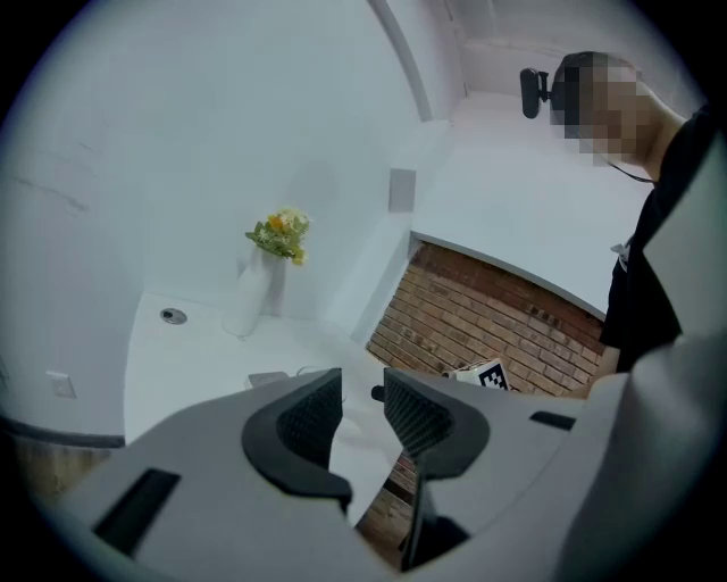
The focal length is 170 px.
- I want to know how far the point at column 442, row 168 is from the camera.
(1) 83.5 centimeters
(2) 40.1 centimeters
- (1)
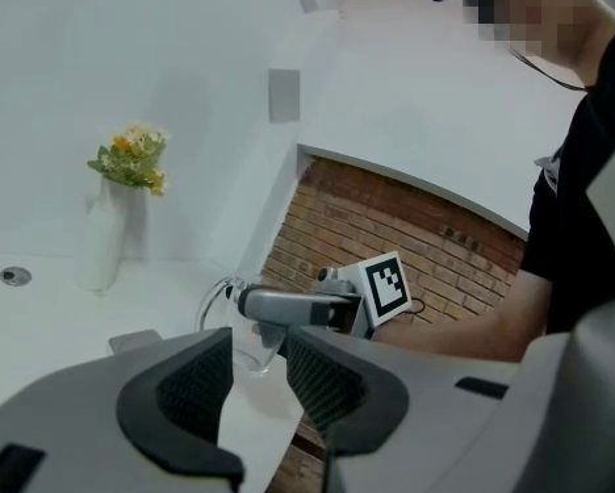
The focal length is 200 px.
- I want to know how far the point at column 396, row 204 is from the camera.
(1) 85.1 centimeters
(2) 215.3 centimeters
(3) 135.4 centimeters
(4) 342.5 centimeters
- (1)
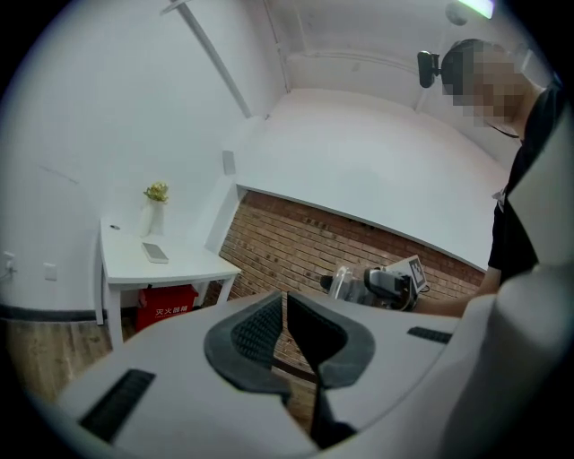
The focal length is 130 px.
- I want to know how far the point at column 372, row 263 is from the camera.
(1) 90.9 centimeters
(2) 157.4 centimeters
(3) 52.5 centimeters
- (1)
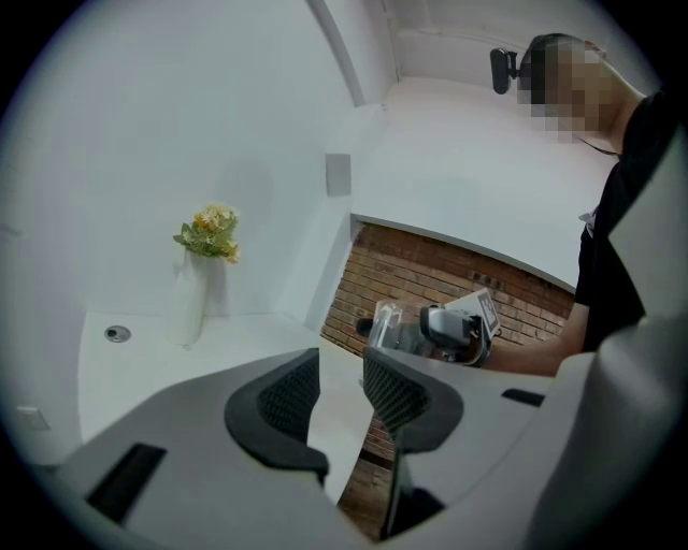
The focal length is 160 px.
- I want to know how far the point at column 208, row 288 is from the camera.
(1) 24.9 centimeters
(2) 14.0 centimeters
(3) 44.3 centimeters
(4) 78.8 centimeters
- (3)
